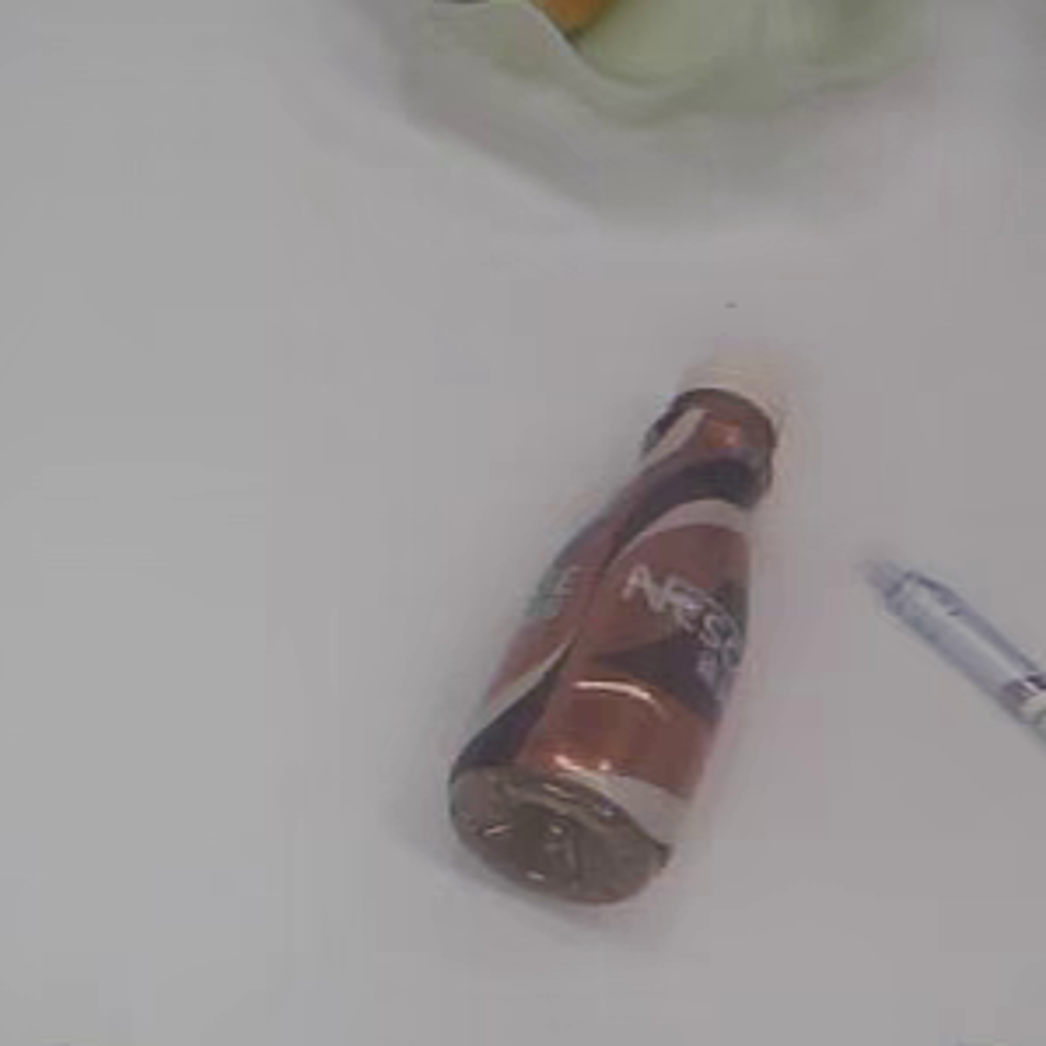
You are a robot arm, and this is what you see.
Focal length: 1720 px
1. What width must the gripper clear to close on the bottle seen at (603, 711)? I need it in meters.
I'd say 0.054 meters.
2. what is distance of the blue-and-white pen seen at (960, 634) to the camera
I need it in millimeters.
Around 492 millimeters.
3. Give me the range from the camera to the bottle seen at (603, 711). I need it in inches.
It's 16.1 inches away.
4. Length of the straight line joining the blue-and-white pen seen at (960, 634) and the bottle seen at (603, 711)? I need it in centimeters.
I get 13.8 centimeters.
